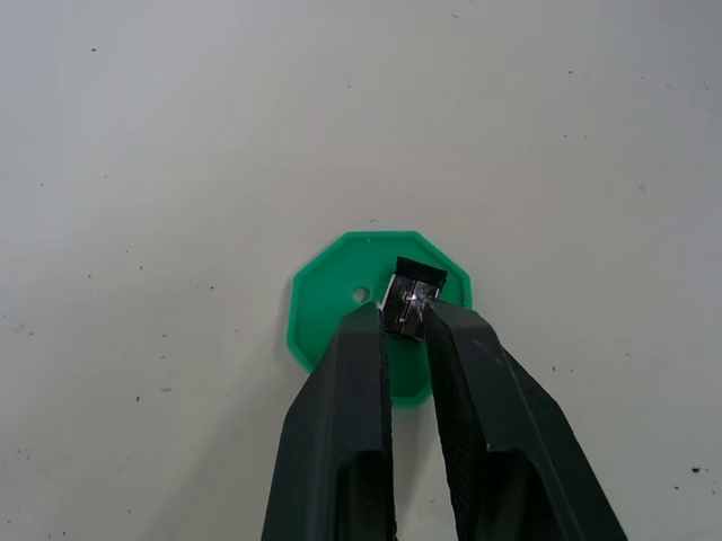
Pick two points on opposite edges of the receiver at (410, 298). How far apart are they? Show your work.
Actual size ≈ 1.9 cm
Endpoints: (398, 335), (423, 264)
Size in pixels = sqrt((423 - 398)^2 + (335 - 264)^2) = 75 px
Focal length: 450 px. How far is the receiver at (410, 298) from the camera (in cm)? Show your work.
Depth = focal length * actual size / size in pixels = 450 * 1.9 / 75 = 11.4 cm
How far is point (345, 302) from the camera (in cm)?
11.6
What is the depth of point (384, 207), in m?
0.137
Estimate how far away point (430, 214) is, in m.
0.134
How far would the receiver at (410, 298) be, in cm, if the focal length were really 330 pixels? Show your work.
Depth = focal length * actual size / size in pixels = 330 * 1.9 / 75 = 8.4 cm
